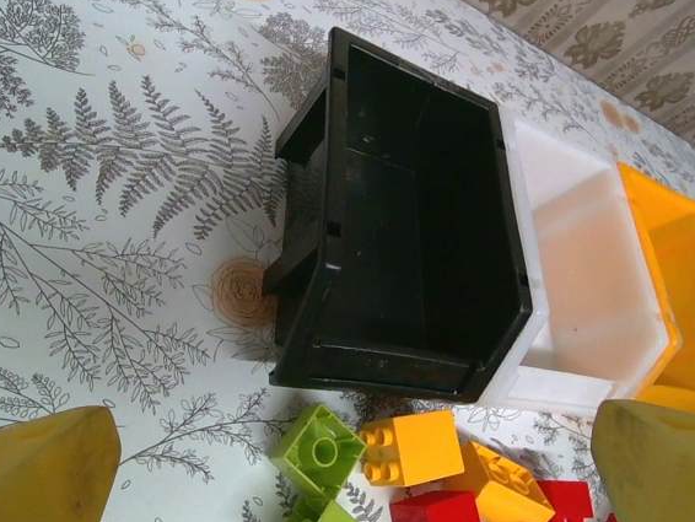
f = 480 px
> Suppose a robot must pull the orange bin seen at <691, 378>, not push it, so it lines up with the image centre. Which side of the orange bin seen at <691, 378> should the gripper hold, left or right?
Left.
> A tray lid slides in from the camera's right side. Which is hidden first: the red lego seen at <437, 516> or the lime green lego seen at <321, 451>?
The red lego.
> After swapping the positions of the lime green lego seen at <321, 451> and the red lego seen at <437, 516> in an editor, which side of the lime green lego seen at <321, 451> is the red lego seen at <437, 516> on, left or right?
Left.
